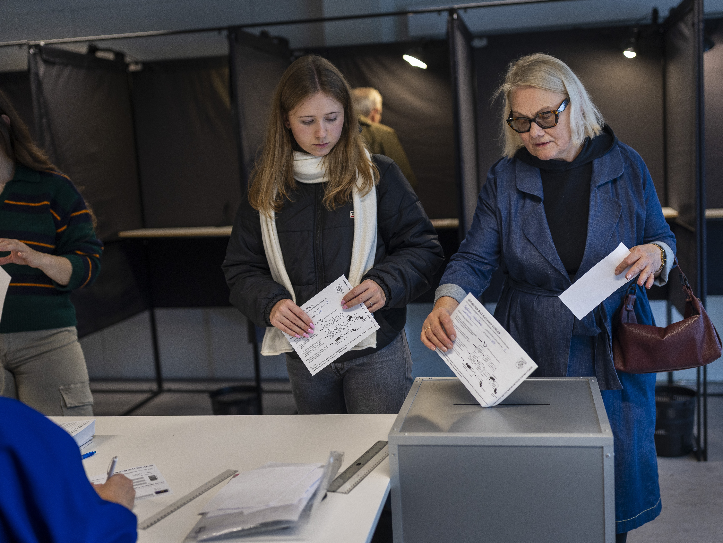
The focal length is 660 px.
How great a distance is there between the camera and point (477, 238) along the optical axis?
5.80ft

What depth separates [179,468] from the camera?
140cm

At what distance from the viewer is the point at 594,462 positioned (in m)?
1.21

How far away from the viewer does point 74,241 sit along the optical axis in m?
2.12

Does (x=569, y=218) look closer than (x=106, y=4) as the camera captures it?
Yes

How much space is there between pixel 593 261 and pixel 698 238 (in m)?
1.40

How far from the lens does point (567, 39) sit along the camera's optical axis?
390 centimetres

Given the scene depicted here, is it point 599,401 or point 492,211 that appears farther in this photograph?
point 492,211

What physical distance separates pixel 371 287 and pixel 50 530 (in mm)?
970

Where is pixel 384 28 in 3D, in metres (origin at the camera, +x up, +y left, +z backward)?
(1.56, -0.15, -4.22)

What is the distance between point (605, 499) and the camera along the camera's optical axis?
3.97 feet

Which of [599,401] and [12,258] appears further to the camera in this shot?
[12,258]

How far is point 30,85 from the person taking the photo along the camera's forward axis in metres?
4.10

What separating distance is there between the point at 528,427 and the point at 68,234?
157cm

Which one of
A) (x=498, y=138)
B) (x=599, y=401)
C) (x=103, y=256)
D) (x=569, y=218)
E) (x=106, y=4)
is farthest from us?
(x=106, y=4)

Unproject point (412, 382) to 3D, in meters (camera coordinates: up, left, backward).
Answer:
(-0.32, -0.15, -1.88)

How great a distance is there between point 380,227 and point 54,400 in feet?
3.72

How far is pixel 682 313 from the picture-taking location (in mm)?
2468

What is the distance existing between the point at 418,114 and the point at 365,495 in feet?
10.7

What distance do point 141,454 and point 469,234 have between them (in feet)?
3.27

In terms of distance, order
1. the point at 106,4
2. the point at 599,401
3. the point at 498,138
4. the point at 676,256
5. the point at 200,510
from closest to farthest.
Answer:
1. the point at 200,510
2. the point at 599,401
3. the point at 498,138
4. the point at 676,256
5. the point at 106,4

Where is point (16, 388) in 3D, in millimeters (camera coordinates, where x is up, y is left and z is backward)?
(-360, 1060, -2012)

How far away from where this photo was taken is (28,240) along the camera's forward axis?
79.6 inches
